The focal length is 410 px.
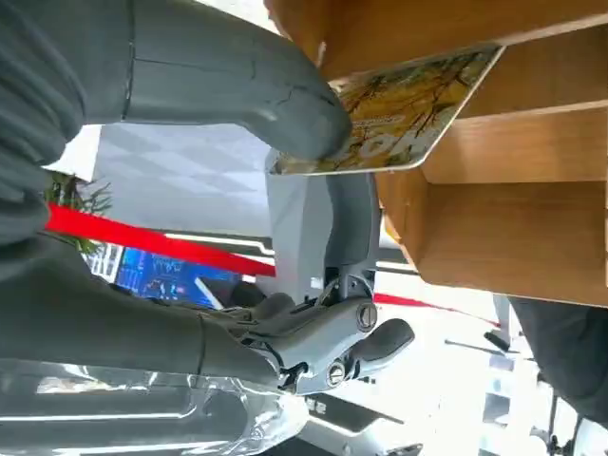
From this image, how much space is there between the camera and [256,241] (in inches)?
235.29

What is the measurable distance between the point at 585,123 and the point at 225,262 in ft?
3.46

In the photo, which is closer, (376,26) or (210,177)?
(376,26)

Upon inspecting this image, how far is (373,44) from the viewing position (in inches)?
5.63

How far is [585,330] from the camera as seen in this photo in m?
0.68

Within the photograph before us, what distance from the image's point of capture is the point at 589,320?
686mm

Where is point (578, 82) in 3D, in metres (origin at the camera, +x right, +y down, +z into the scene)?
(0.081, -0.043, 0.117)

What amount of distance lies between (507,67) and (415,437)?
18.993ft

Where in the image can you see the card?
[394,111]

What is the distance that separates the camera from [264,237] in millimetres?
5868

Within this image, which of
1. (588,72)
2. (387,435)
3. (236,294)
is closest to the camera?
(588,72)

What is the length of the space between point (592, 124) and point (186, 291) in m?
7.69

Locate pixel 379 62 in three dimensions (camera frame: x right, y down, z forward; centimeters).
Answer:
(2.6, -5.7, 13.9)

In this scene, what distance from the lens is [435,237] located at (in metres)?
0.24

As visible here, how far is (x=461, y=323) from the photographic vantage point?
5726 millimetres

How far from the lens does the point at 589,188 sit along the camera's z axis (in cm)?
19.5

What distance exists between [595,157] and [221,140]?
2.76 meters

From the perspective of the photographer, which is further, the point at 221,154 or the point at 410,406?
the point at 410,406
